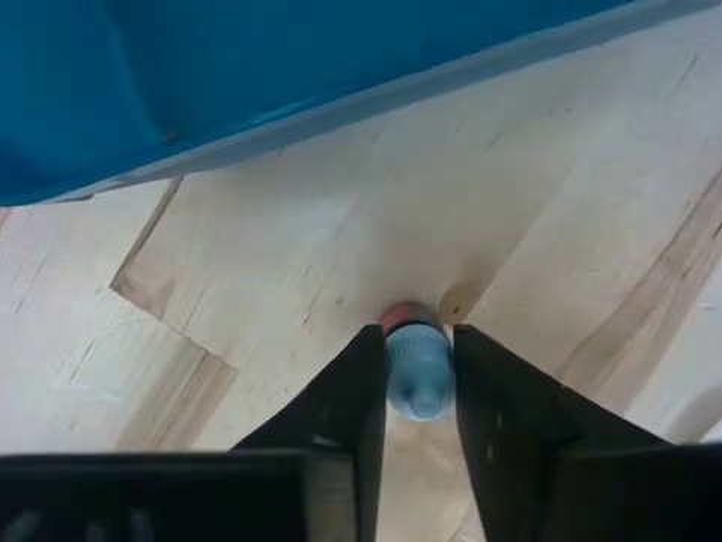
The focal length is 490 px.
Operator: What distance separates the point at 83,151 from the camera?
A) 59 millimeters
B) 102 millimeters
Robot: B
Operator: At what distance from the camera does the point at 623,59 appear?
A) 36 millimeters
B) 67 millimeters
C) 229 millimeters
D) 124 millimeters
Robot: D
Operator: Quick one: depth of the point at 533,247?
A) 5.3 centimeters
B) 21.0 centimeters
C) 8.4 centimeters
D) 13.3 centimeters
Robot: D
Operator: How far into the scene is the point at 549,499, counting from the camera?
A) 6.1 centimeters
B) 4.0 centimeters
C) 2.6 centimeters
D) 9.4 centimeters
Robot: A
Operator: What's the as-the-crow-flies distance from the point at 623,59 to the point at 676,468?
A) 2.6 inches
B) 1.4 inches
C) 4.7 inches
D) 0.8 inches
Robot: C
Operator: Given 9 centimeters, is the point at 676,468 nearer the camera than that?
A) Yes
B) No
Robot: A
